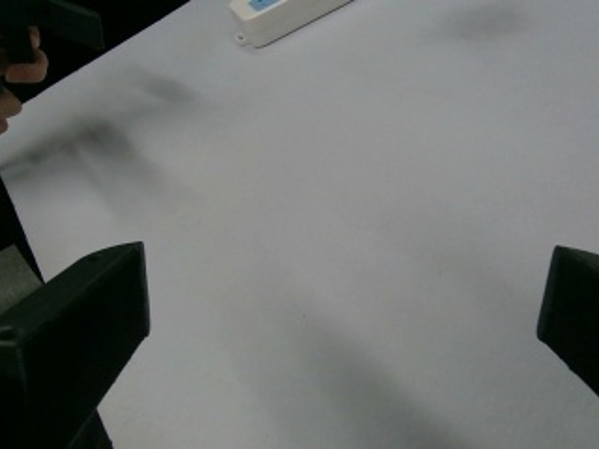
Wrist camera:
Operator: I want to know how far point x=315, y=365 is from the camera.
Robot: About 0.171 m.
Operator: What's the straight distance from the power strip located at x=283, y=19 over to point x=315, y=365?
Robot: About 0.317 m.
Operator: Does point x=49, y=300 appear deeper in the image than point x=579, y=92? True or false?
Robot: False.
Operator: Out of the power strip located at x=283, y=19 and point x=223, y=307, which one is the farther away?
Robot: The power strip located at x=283, y=19.
